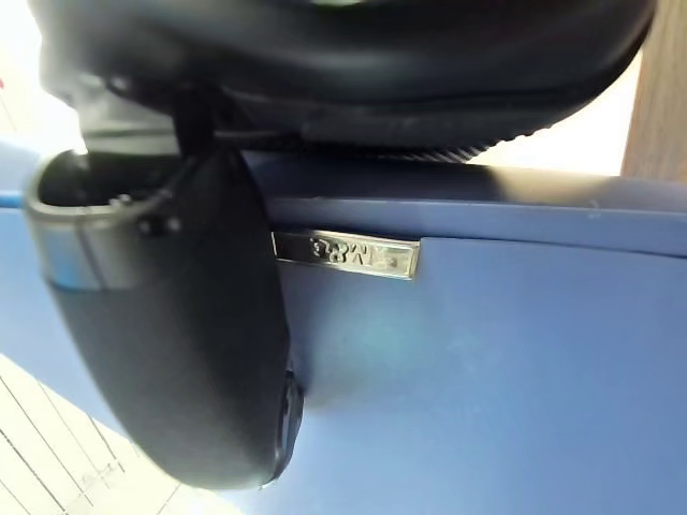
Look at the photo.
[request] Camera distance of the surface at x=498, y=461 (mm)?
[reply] 88 millimetres
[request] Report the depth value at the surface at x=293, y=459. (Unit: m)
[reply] 0.110 metres
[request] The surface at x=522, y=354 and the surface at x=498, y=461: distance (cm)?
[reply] 3.9 centimetres
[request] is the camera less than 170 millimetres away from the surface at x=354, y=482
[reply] yes
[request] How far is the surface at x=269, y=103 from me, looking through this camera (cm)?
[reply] 5.2 centimetres
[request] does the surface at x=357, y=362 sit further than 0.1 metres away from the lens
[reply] no
